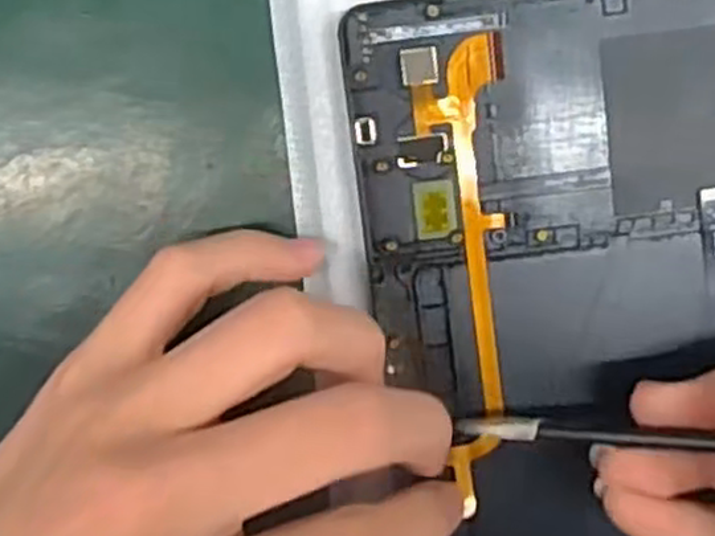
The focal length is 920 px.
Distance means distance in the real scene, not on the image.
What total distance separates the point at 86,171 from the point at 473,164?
0.102m

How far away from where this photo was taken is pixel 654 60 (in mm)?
233

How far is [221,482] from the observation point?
7.42 inches

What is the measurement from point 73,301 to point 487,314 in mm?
111

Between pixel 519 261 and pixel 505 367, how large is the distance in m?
0.029

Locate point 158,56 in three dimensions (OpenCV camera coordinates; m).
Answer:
(-0.052, -0.055, 0.237)

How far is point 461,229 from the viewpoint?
0.239 m

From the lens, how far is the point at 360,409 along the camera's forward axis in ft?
0.647

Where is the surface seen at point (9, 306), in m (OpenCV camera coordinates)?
(-0.095, 0.010, 0.247)

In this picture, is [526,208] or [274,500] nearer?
[274,500]

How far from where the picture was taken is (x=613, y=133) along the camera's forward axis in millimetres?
237

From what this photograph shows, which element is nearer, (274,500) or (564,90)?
(274,500)

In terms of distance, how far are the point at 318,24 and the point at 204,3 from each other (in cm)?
3.0

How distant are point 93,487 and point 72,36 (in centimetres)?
12.0

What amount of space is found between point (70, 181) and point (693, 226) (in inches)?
6.42

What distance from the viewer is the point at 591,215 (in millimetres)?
239

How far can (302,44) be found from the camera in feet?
0.767

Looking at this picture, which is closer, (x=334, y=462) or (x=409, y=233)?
(x=334, y=462)

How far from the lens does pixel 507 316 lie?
244 mm

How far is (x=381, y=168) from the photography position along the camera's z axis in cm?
23.5

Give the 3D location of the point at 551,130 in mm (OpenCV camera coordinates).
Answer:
(50, -35, 237)
